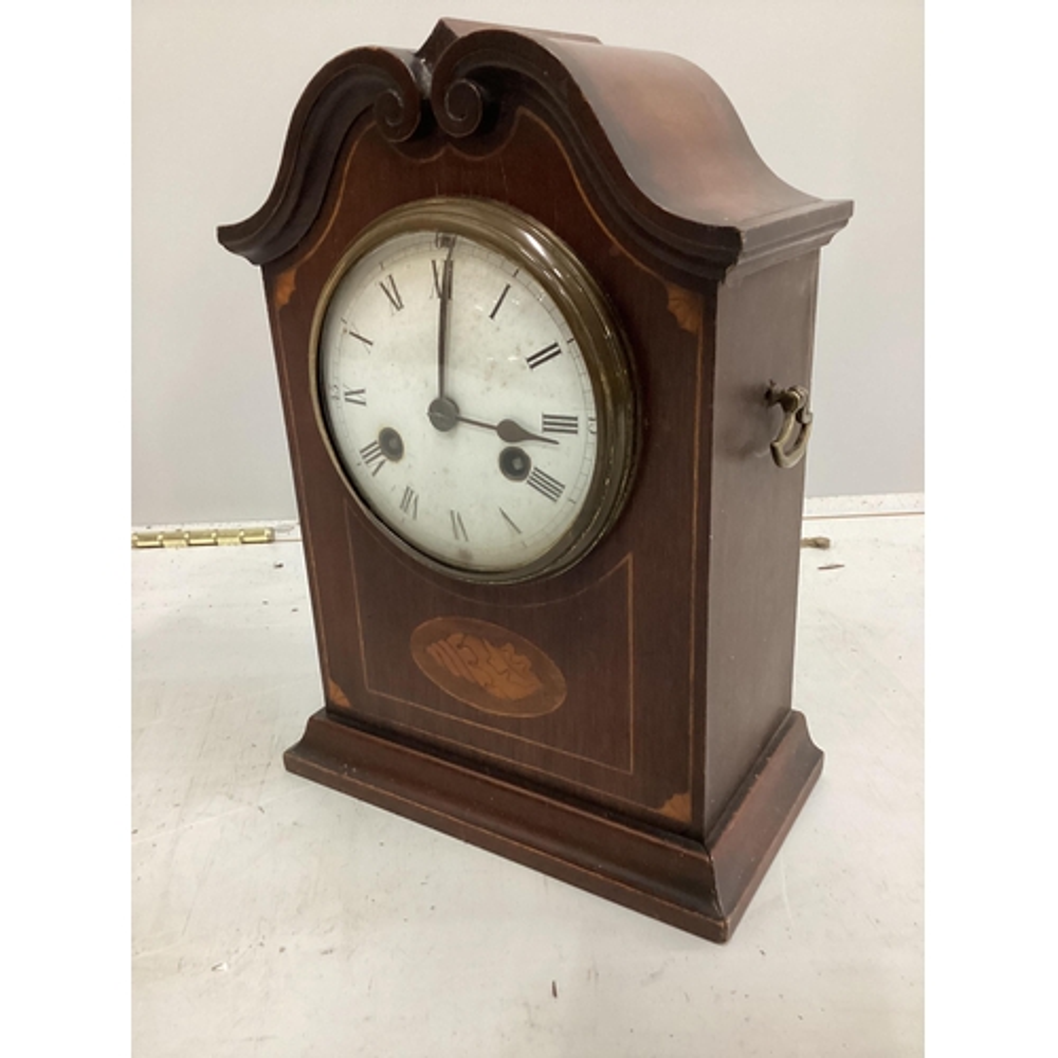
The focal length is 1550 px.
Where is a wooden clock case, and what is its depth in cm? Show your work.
Pixel: (684, 534)
Endpoints: (519, 32), (621, 902)
Size in the image = sqrt((621 - 519)^2 + (902 - 32)^2) = 876 px
Real size ≈ 30.1 cm
Depth = focal length * real size / size in the image = 1550 * 30.1 / 876 = 53.3 cm
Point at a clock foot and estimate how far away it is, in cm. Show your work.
Pixel: (580, 826)
Endpoints: (288, 767), (775, 851)
Size in the image = sqrt((775 - 288)^2 + (851 - 767)^2) = 494 px
Real size ≈ 18.2 cm
Depth = focal length * real size / size in the image = 1550 * 18.2 / 494 = 57.1 cm
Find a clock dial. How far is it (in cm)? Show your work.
Pixel: (462, 400)
Endpoints: (390, 235), (538, 570)
Size in the image = sqrt((538 - 390)^2 + (570 - 235)^2) = 366 px
Real size ≈ 12.3 cm
Depth = focal length * real size / size in the image = 1550 * 12.3 / 366 = 52.1 cm
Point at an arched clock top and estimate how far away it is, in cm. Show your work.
Pixel: (599, 128)
Endpoints: (301, 102), (847, 204)
Size in the image = sqrt((847 - 301)^2 + (204 - 102)^2) = 555 px
Real size ≈ 17.8 cm
Depth = focal length * real size / size in the image = 1550 * 17.8 / 555 = 49.7 cm
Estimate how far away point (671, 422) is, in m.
0.50
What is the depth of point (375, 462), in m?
0.56
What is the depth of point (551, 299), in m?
0.49
